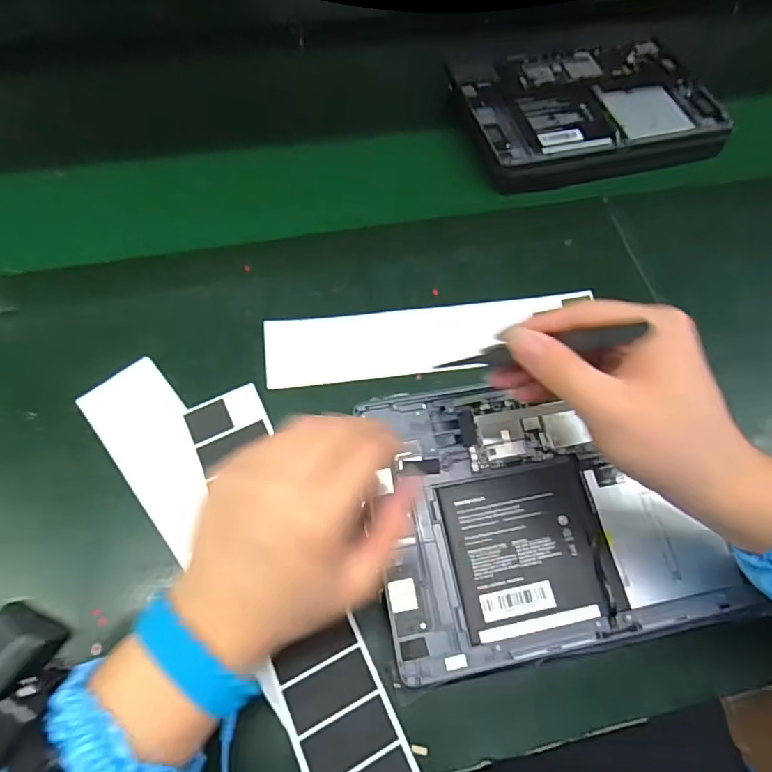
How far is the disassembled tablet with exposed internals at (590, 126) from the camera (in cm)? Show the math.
Endpoints: (468, 133), (710, 91)
Actual size: about 25.4 cm
Apparent size = sqrt((710 - 468)^2 + (133 - 91)^2) = 246 px
Focal length: about 500 px
Depth = focal length * actual size / apparent size = 500 * 25.4 / 246 = 51.6 cm
